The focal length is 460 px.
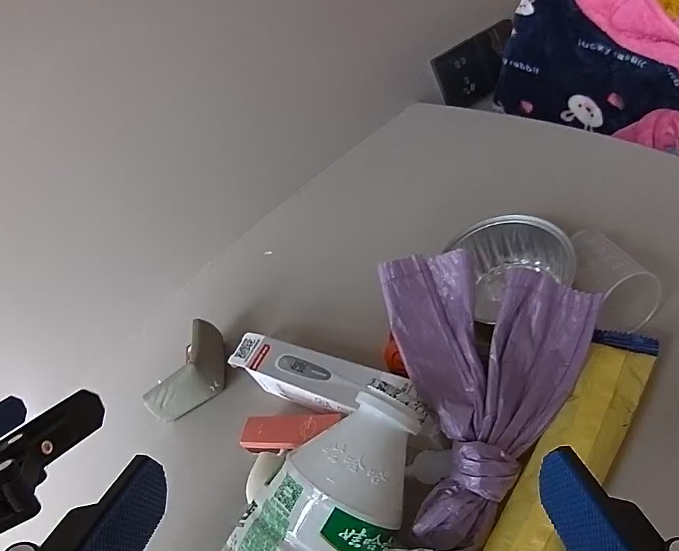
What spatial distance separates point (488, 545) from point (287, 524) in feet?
0.285

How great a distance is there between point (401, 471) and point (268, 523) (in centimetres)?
6.2

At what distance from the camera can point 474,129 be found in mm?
432

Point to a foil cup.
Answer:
(515, 256)

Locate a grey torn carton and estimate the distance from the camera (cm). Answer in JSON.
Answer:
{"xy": [192, 383], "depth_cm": 30.7}

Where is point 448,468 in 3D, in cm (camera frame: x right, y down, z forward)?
(5.2, 9.2, 20.1)

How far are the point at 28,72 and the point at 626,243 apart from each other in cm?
48.0

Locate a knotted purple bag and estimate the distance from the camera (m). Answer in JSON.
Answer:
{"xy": [486, 379], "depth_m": 0.199}

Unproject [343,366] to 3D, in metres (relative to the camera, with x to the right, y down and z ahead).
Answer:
(0.002, 0.051, 0.255)

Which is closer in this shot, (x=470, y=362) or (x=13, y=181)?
(x=470, y=362)

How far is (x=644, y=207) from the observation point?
0.269m

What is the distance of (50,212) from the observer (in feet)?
1.163

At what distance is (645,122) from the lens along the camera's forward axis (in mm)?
368

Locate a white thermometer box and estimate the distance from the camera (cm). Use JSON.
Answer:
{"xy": [314, 379], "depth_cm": 25.7}

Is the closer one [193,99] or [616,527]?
[616,527]

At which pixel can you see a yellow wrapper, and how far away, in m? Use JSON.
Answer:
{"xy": [587, 426], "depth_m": 0.172}

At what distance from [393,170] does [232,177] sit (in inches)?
6.30

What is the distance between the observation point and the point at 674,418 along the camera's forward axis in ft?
0.560

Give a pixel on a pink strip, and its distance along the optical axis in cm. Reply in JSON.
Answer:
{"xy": [288, 429], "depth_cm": 25.0}

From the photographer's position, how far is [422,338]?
21.3cm

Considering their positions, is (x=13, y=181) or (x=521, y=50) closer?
(x=13, y=181)

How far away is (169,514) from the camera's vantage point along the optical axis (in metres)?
0.260

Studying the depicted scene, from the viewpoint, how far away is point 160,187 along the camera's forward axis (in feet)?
1.340
